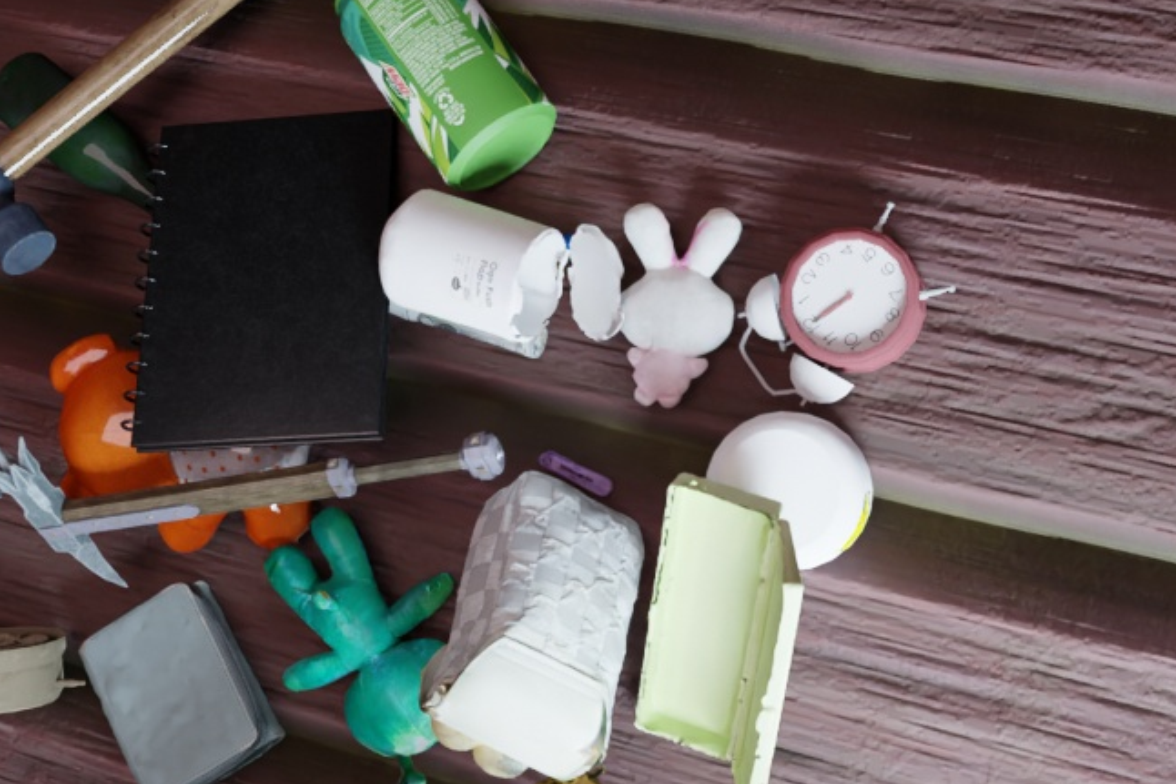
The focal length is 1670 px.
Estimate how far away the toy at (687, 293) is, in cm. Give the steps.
Edge pixels: (659, 208), (648, 407)
Physical size ≈ 12.3 cm
Size in the image = √((659 - 648)² + (407 - 208)²) = 199 px
Distance from the camera = focal length · physical size / size in the image = 1670 · 12.3 / 199 = 103.2 cm
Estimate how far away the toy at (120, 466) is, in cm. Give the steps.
Edge pixels: (48, 372), (309, 521)
Physical size ≈ 20.0 cm
Size in the image = √((309 - 48)² + (521 - 372)²) = 301 px
Distance from the camera = focal length · physical size / size in the image = 1670 · 20.0 / 301 = 111.0 cm
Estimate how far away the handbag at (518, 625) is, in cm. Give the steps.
Edge pixels: (561, 480), (500, 777)
Physical size ≈ 18.4 cm
Size in the image = √((561 - 500)² + (777 - 480)²) = 303 px
Distance from the camera = focal length · physical size / size in the image = 1670 · 18.4 / 303 = 101.4 cm
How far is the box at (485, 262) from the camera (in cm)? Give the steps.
Edge pixels: (378, 256), (623, 311)
Physical size ≈ 15.7 cm
Size in the image = √((623 - 378)² + (311 - 256)²) = 251 px
Distance from the camera = focal length · physical size / size in the image = 1670 · 15.7 / 251 = 104.5 cm
